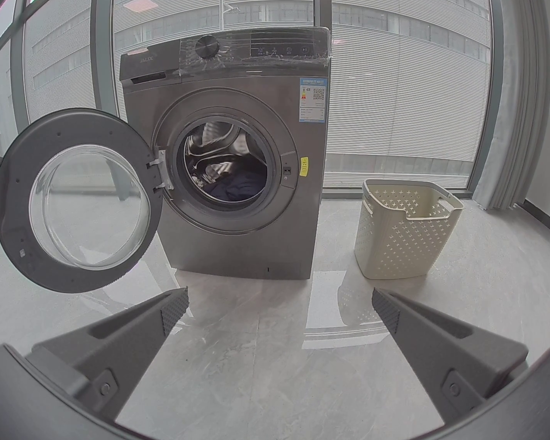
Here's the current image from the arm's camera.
Does pixel <237, 335> appear closer to the camera than pixel <282, 368> in this picture? Nope.
Less than 1000mm between the lens and pixel <231, 92>? Yep.
Who is nearer to the camera, pixel <338, 221> or pixel <166, 233>? Pixel <166, 233>.
Give the depth of pixel <318, 243> relative to the camera. In millimeters, please. 989mm.
Let me know whether pixel <189, 345> is farther from the camera than 300mm. Yep.
